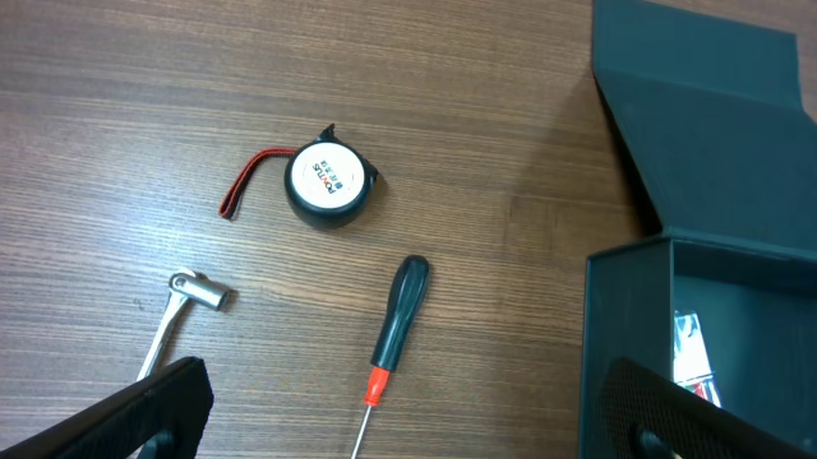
Hey, can you tell me if the round black tape measure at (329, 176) is wider than 10 cm? (Y/N) -> N
Given the location of the round black tape measure at (329, 176), what camera-frame translation (left/right, up/down, forward/back) would bring the screwdriver at (410, 284) to it? Give it in centimetres. -> Left: 5.0 cm; up: 6.9 cm; back: 1.2 cm
